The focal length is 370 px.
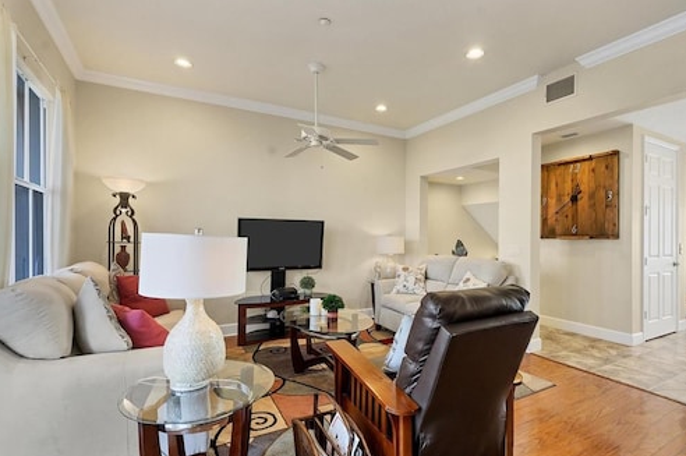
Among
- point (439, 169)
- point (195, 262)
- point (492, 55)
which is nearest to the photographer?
point (195, 262)

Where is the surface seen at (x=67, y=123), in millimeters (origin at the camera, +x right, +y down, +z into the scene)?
(-2394, -910, 3500)

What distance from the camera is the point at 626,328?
13.5ft

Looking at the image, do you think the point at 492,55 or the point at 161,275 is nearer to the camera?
the point at 161,275

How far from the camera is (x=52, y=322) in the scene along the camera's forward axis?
181cm

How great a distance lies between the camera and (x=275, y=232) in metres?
4.92

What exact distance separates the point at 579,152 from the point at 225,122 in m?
4.68

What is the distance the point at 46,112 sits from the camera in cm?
339

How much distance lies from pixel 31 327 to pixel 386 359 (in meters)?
1.70

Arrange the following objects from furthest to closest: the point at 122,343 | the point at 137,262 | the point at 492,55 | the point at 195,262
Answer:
the point at 137,262, the point at 492,55, the point at 122,343, the point at 195,262

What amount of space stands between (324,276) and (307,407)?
2667 millimetres

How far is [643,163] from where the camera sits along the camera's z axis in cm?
427

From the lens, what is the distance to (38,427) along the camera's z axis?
1676 millimetres

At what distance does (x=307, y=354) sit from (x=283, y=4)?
9.90ft

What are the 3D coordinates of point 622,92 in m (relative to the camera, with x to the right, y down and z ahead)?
(2.40, -1.16, 3.03)

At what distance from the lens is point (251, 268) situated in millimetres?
4740

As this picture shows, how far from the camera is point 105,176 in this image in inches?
167

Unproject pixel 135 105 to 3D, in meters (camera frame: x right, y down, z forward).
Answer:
(-2.30, -1.37, 4.42)

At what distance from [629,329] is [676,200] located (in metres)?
2.07

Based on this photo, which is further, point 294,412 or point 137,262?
point 137,262

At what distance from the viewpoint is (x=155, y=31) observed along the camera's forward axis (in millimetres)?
3301

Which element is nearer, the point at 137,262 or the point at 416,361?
the point at 416,361

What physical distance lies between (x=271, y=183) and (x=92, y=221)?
1988 millimetres
